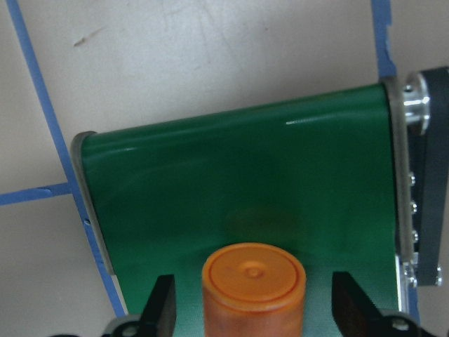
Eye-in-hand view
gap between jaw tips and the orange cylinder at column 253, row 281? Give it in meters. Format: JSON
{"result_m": 0.020}

